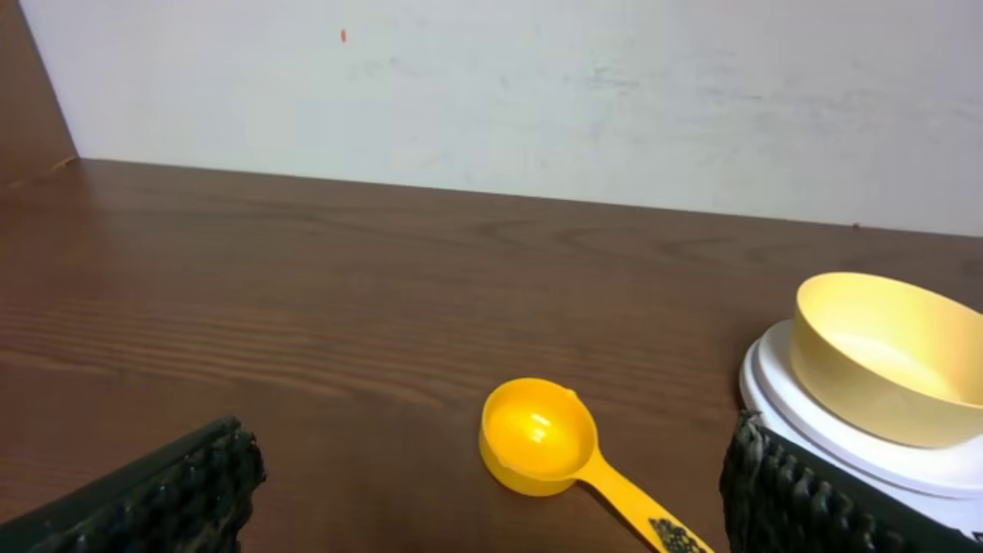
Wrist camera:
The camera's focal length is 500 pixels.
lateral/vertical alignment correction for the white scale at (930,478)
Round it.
right by 23 cm and down by 14 cm

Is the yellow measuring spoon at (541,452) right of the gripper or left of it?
right

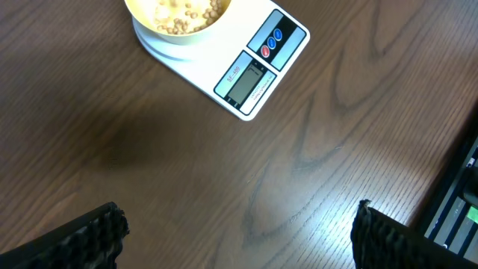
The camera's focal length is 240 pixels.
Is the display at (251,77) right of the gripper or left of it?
right

